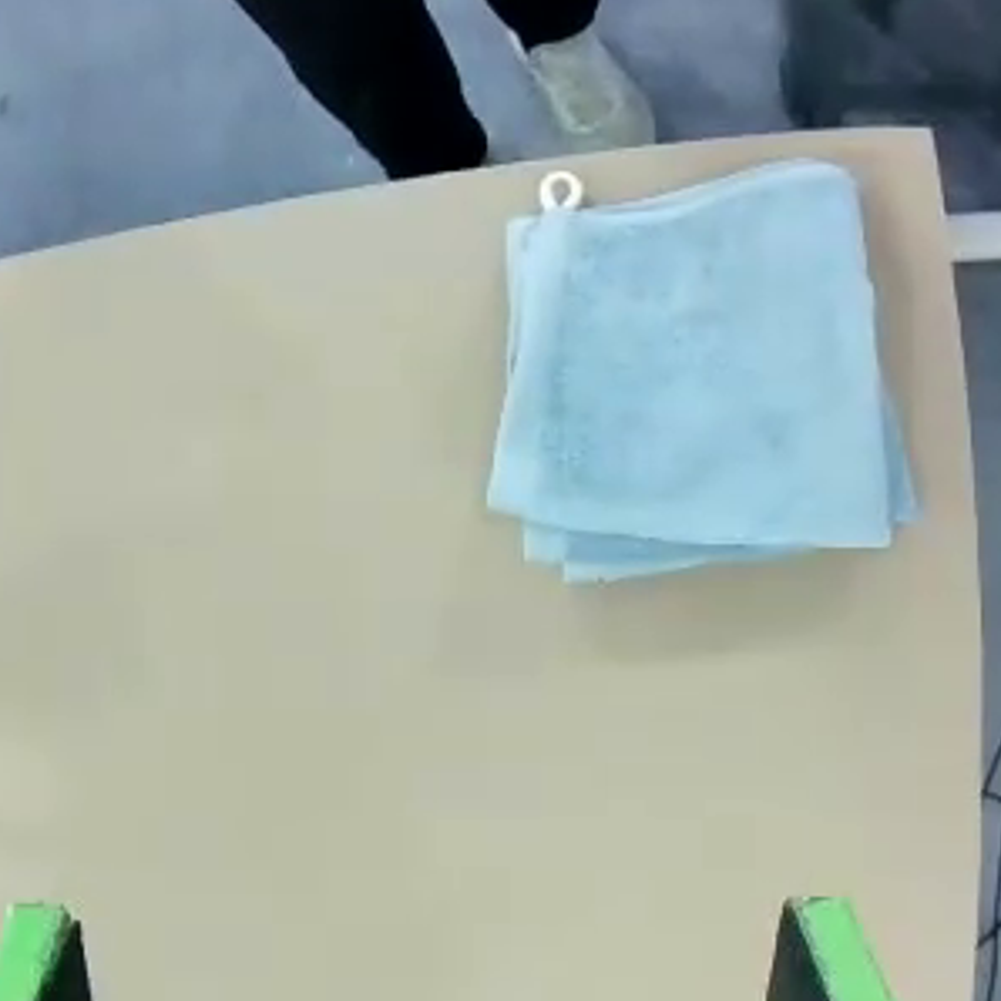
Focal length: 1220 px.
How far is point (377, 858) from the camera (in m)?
0.631
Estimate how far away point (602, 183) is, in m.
0.607
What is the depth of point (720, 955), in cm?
56.3
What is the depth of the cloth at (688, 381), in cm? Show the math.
Physical size ≈ 18.2 cm
Endpoints: (503, 417), (876, 346)
Apparent size = sqrt((876 - 503)^2 + (417 - 346)^2) = 380 px
Distance = focal length * physical size / apparent size = 1220 * 18.2 / 380 = 58.4 cm
